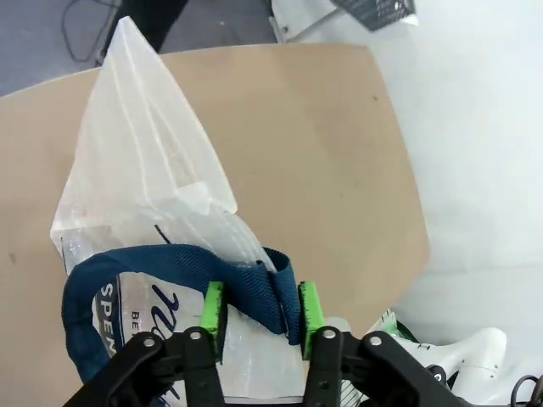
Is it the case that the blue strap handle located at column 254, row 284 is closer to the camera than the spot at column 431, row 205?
Yes
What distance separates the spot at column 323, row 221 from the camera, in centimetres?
54.4
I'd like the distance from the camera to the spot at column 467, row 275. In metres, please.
1.203
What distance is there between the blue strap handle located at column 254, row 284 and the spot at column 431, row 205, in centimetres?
136.6
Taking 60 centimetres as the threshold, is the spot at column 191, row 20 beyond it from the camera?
Yes
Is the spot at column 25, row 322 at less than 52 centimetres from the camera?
Yes
